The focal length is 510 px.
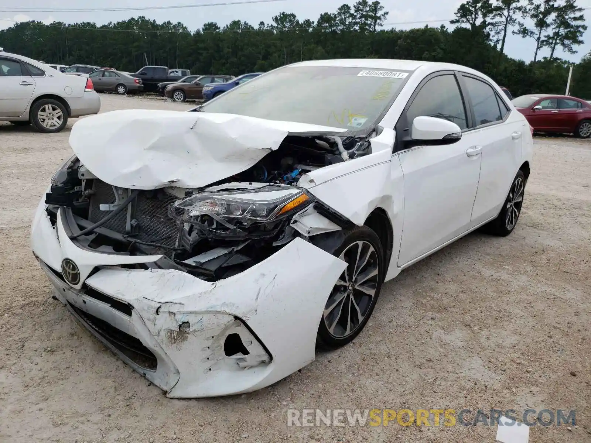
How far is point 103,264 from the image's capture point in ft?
8.14

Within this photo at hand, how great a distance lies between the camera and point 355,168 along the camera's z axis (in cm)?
281

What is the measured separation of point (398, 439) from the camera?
7.69 feet

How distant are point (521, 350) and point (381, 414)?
118 centimetres

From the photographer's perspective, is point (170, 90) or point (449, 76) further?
point (170, 90)

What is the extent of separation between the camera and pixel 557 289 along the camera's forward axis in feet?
13.3

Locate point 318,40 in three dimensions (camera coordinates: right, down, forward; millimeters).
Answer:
(3148, -24364, 68000)

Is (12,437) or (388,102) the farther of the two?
(388,102)

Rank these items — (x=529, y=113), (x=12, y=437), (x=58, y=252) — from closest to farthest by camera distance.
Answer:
(x=12, y=437) → (x=58, y=252) → (x=529, y=113)

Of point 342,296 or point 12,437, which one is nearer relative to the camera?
point 12,437

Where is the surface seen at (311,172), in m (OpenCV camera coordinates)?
(0.08, -0.25, 2.62)

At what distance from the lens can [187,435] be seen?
2.28 metres

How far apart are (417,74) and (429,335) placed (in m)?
1.86

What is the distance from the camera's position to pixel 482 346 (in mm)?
3166

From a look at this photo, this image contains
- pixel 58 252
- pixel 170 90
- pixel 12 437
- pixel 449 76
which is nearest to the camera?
pixel 12 437

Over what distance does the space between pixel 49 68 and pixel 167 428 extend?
10038 mm

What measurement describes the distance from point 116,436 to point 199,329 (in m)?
0.60

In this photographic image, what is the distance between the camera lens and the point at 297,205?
8.14 feet

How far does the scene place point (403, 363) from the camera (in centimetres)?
293

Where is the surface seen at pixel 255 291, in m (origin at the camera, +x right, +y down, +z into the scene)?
(-0.18, 0.31, 2.27)

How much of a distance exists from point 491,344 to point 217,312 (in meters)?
1.89

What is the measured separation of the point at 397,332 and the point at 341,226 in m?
0.99

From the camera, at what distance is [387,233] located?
3.17 meters
